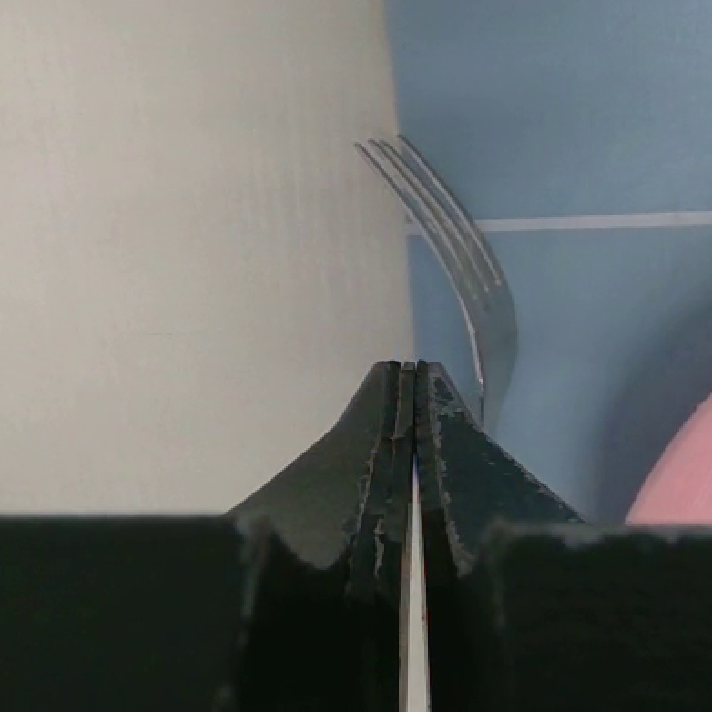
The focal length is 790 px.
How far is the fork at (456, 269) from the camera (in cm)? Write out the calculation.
Physical size ≈ 6.4 cm
Edge pixels: (397, 138), (508, 382)
Size in the image = √((508 − 397)² + (382 − 138)²) = 268 px
Distance = focal length × physical size ÷ size in the image = 790 × 6.4 ÷ 268 = 18.9 cm
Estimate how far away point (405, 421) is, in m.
0.110
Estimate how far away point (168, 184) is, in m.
0.203
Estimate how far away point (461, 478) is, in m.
0.089
